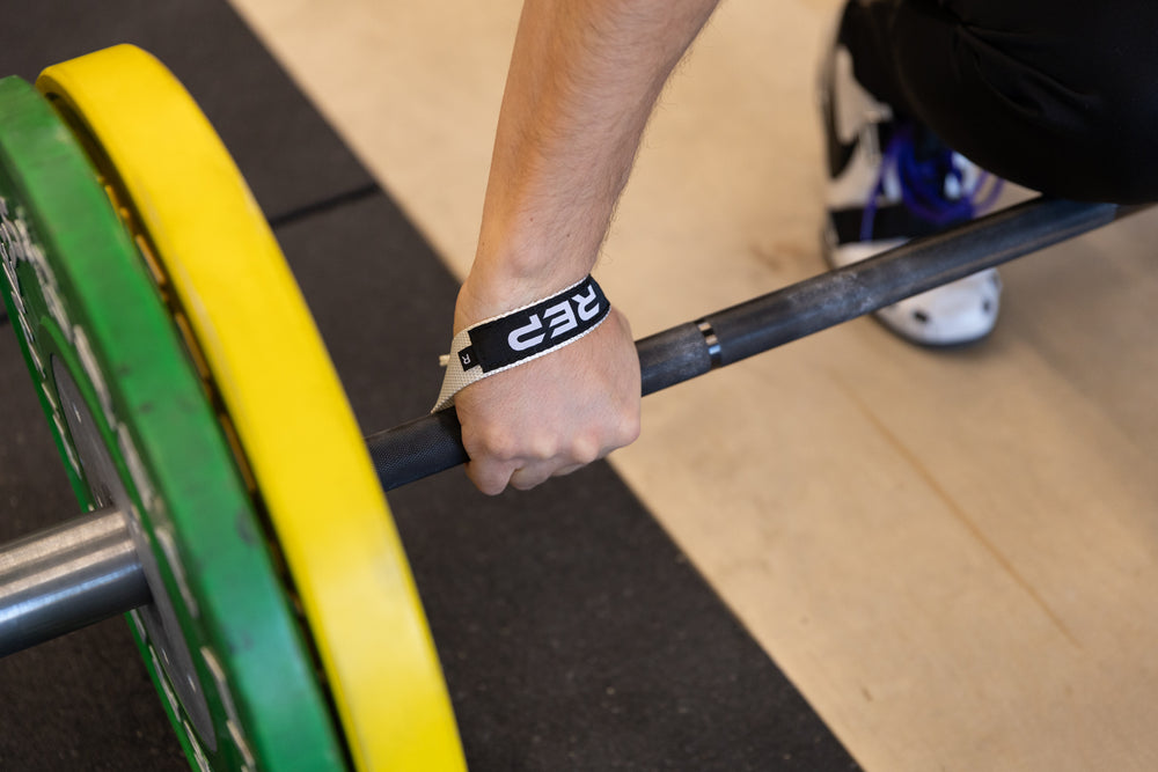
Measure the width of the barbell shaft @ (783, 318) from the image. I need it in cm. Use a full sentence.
The true width of the barbell shaft @ (783, 318) is 3.1 cm.
